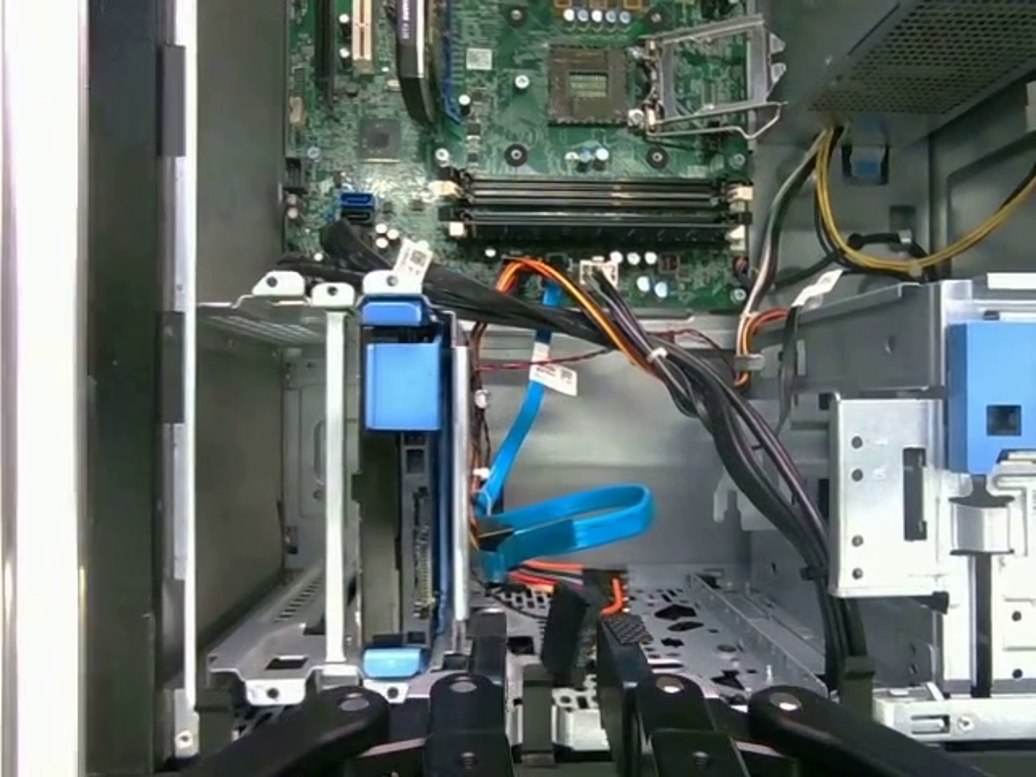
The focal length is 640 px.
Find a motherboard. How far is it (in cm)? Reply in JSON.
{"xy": [491, 130], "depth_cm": 33.7}
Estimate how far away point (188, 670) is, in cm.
18.2
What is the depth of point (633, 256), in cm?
32.8
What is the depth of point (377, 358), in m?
0.194
